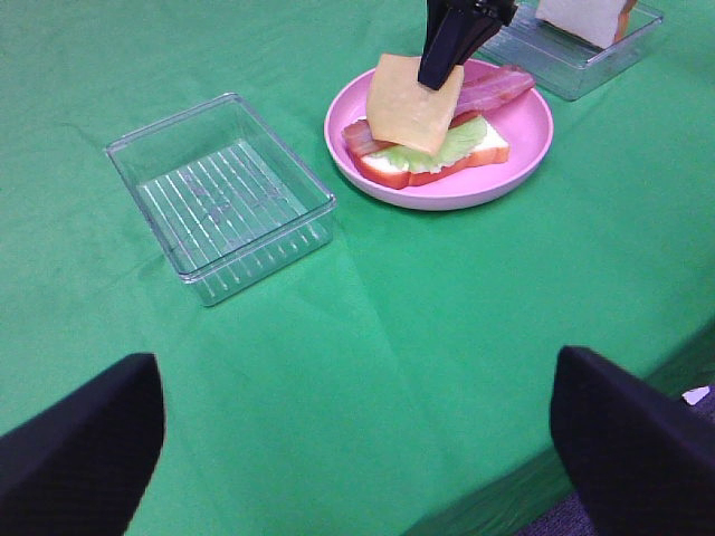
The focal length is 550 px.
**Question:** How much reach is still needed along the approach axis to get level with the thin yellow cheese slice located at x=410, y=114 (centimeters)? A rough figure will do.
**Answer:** about 39 centimeters

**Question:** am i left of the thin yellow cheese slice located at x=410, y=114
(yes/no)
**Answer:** yes

